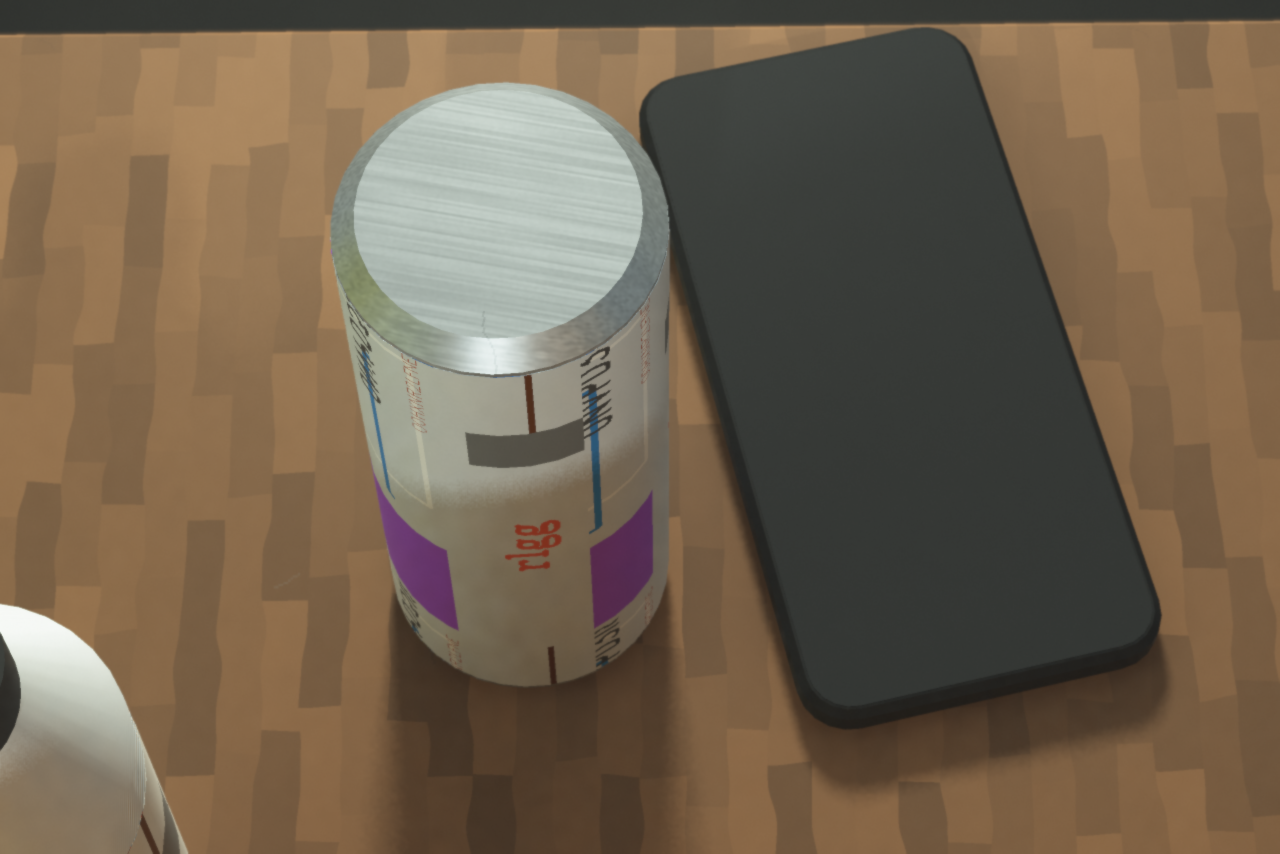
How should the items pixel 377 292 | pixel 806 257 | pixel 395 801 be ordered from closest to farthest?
1. pixel 377 292
2. pixel 395 801
3. pixel 806 257

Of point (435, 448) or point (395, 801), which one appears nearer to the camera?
point (435, 448)

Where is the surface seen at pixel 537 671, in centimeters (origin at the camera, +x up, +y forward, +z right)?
(-4.6, 58.1, -1.9)

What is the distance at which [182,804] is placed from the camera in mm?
582

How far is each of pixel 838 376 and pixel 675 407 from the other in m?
0.033

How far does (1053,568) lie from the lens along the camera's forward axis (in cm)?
59.4

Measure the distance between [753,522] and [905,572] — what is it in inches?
1.22

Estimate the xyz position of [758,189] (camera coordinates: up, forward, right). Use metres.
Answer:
(0.048, 0.633, 0.024)

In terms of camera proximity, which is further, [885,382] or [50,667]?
[885,382]

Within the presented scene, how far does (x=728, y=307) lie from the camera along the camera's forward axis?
2.035 ft

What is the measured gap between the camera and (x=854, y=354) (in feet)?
2.019

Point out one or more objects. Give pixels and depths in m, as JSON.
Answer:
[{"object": "phone", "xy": [895, 381], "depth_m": 0.613}]

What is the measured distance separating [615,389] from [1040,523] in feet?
0.436

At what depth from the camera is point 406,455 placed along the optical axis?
514 millimetres

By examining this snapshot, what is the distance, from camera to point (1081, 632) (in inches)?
23.15

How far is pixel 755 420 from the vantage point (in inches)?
23.97

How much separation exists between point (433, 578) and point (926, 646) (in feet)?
0.318

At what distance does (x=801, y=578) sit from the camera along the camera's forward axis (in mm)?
593
